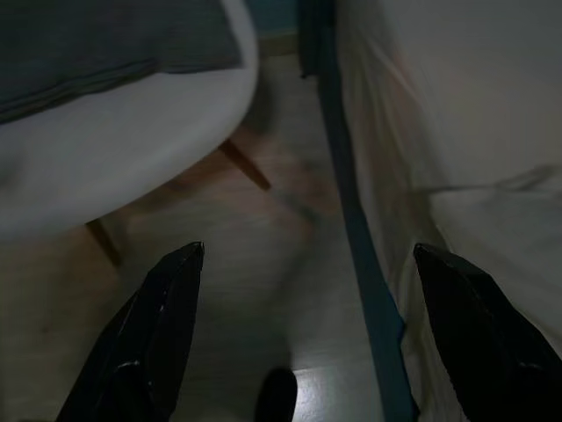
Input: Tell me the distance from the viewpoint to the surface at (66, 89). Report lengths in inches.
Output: Approximately 15.1 inches.
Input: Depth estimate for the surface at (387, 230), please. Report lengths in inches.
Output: Roughly 18.1 inches.
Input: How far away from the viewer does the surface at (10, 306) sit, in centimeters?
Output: Looks like 81.9 centimeters.
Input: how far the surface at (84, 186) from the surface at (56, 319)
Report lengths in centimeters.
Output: Estimated: 57.7 centimeters.
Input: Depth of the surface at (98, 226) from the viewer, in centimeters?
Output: Roughly 69.6 centimeters from the viewpoint.
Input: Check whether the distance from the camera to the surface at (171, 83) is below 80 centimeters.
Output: Yep
